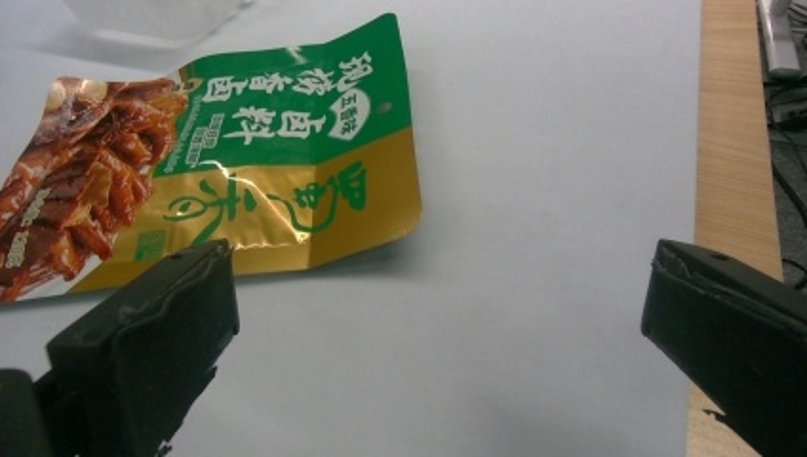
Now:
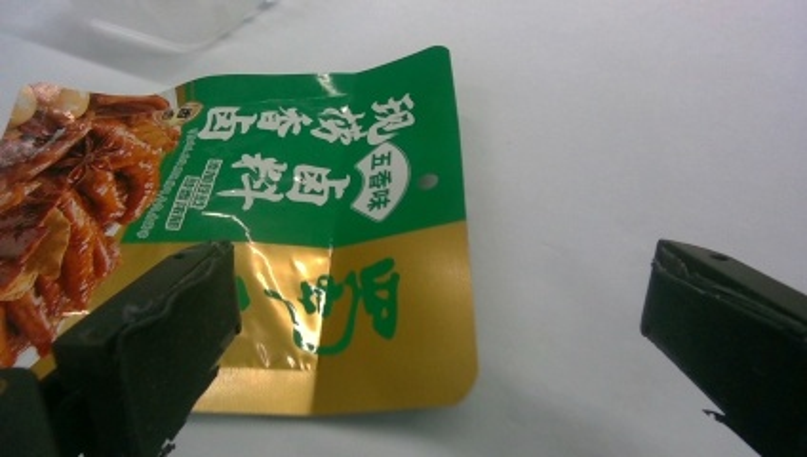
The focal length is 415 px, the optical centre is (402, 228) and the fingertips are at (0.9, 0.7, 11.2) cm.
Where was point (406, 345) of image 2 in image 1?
[373, 209]
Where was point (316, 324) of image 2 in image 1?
[308, 215]
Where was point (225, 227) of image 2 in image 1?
[232, 158]
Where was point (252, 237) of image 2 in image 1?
[254, 162]
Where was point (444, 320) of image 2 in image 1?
[399, 189]
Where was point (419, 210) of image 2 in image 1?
[378, 126]
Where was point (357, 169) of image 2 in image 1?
[331, 110]
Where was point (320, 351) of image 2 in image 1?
[312, 230]
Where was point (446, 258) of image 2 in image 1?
[398, 151]
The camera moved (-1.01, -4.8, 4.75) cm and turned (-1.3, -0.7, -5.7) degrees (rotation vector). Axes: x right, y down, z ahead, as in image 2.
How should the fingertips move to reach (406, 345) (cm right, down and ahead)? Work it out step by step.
In image 1: (373, 209)
Lens distortion: small
With the camera's turn undone = (373, 209) rotated by (1.3, 0.7, 5.7) degrees = (381, 197)
Parallax in y = 197 - 345 = -148 px
Pixels from centre = 197 - 228 = -31 px
Depth = (focal length * move down - pixels from centre * move ahead) / parallax = (415 * (-4.8) - (-31) * 4.75) / (-148) = (-1992 - (-147.25)) / (-148) = -1844.75 / (-148) = 12.5 cm
Right of the camera = (x - centre x) * depth / focal length = (406 - 402) * 12.5 / 415 = 0.1 cm
Down from the camera = (y - centre y) * depth / focal length = (345 - 228) * 12.5 / 415 = 3.5 cm
Offset = (right, down, depth) - fingertips = (0.1, 3.5, 12.5) - (0.9, 0.7, 11.2) = (-0.8, 2.8, 1.3) cm
Between the fingers? no
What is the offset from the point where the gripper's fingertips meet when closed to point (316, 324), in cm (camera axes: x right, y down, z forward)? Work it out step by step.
In image 1: (308, 215)
Lens distortion: small
With the camera's turn undone = (308, 215) rotated by (1.3, 0.7, 5.7) degrees = (315, 197)
Parallax in y = 197 - 324 = -127 px
Pixels from centre = 197 - 228 = -31 px
Depth = (focal length * move down - pixels from centre * move ahead) / parallax = (415 * (-4.8) - (-31) * 4.75) / (-127) = (-1992 - (-147.25)) / (-127) = -1844.75 / (-127) = 14.5 cm
Right of the camera = (x - centre x) * depth / focal length = (316 - 402) * 14.5 / 415 = -3.0 cm
Down from the camera = (y - centre y) * depth / focal length = (324 - 228) * 14.5 / 415 = 3.4 cm
Offset = (right, down, depth) - fingertips = (-3.0, 3.4, 14.5) - (0.9, 0.7, 11.2) = (-3.9, 2.7, 3.3) cm
Between the fingers? no
